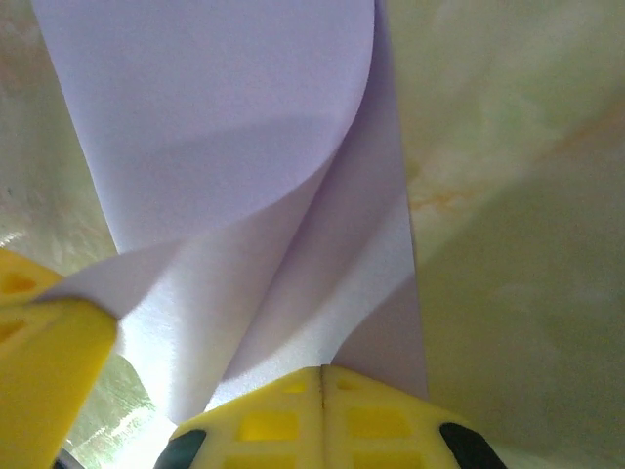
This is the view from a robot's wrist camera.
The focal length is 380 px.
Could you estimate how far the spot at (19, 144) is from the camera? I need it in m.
0.149
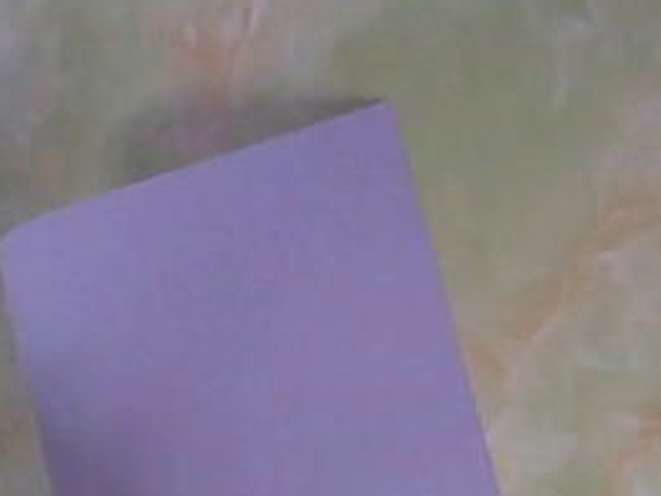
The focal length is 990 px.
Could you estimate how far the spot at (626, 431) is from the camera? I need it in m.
0.164
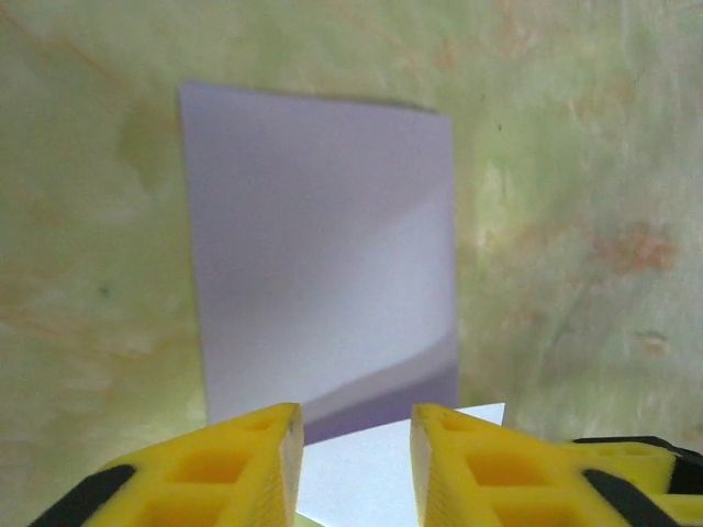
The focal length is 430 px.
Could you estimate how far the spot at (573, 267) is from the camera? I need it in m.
0.246
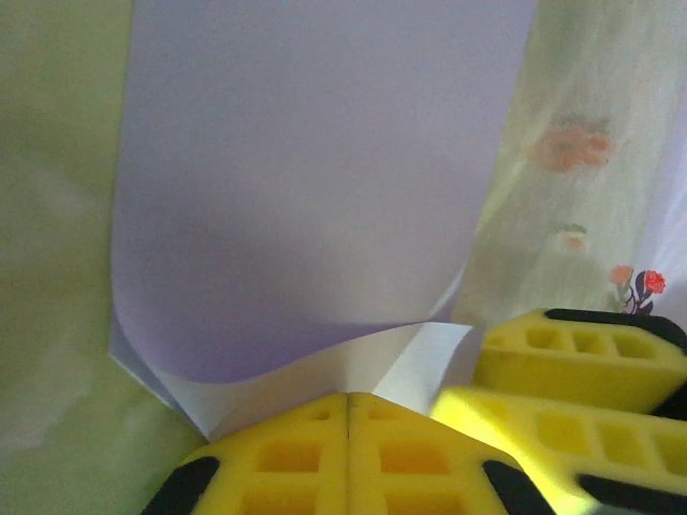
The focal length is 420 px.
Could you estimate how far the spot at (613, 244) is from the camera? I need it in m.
0.360
